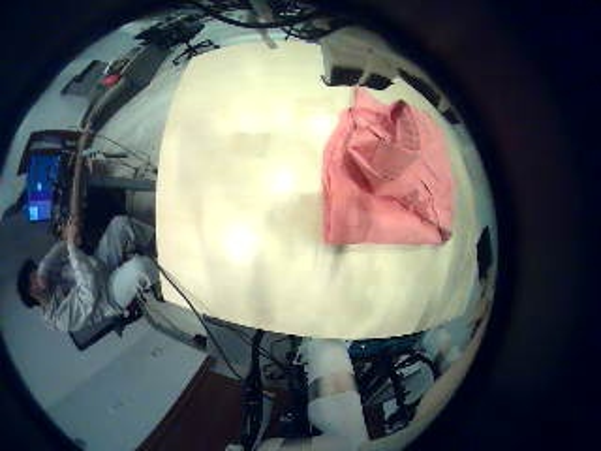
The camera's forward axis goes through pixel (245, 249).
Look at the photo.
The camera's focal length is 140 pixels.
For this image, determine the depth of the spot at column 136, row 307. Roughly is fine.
88 centimetres from the camera.

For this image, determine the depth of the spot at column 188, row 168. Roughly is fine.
24 centimetres from the camera.

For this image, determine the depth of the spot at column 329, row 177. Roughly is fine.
17 centimetres from the camera.

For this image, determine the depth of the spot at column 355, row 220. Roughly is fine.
16 centimetres from the camera.

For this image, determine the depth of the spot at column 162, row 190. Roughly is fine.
27 centimetres from the camera.

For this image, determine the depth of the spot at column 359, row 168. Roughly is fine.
14 centimetres from the camera.

